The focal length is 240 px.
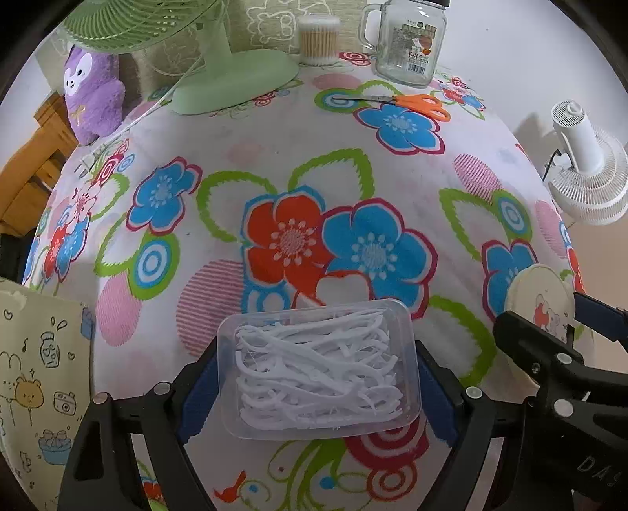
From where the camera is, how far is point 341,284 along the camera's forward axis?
0.438 feet

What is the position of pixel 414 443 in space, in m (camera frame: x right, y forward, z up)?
(0.054, 0.101, -0.093)

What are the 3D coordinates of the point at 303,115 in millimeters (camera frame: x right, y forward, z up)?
(-13, 189, 148)

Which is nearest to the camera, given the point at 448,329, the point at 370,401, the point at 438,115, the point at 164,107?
the point at 370,401

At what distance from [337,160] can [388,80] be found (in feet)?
0.598

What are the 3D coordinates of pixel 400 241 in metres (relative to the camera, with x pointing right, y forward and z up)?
(0.052, 0.141, 0.020)

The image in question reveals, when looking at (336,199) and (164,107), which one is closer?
(336,199)

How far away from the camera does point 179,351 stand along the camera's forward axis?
122mm

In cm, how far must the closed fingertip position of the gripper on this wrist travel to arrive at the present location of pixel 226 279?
6.2

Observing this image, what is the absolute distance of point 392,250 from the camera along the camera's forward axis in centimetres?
14.0

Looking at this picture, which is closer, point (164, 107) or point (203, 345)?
point (203, 345)

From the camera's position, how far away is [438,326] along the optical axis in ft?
0.404

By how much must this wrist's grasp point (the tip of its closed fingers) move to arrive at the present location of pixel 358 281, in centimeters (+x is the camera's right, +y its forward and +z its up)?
(2.4, 0.3, 3.1)

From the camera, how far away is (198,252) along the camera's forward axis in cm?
14.3

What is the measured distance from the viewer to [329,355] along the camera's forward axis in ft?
0.341

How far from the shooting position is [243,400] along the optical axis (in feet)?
0.311

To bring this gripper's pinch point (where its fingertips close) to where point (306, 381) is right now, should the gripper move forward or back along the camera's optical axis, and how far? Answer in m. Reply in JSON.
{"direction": "back", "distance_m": 0.033}

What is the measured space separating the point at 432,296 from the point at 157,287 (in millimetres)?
174

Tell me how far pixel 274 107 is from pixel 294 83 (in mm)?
61

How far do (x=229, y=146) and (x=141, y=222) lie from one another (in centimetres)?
9.8

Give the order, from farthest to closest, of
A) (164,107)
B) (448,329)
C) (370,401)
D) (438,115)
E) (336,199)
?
(164,107)
(438,115)
(336,199)
(448,329)
(370,401)

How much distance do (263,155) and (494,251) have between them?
0.619 ft

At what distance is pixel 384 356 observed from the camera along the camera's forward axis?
0.102 meters

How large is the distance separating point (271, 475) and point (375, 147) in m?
0.237

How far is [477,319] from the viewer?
123 mm

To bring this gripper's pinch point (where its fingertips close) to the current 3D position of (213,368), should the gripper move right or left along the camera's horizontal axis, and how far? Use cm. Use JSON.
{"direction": "left", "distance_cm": 4.5}

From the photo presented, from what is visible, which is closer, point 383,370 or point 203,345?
point 383,370
